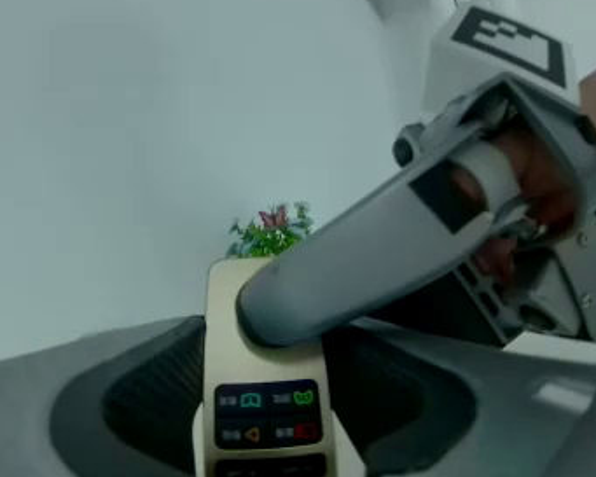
Prompt: From this vantage point, how far off is pixel column 240, row 53?
Response: 17.7 inches.

Prompt: From this vantage point, how far off is pixel column 308, row 248?
Response: 3.1 inches.

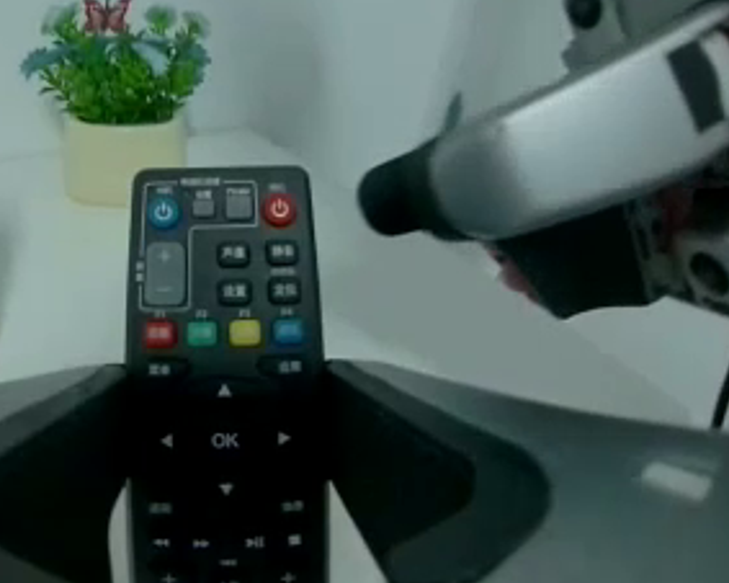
Prompt: From this vantage point, how far off is the potted plant at pixel column 117, row 109?
Response: 10.2 inches.

Prompt: From this vantage point, how far off is pixel column 356, row 150?
Response: 30.3 inches.

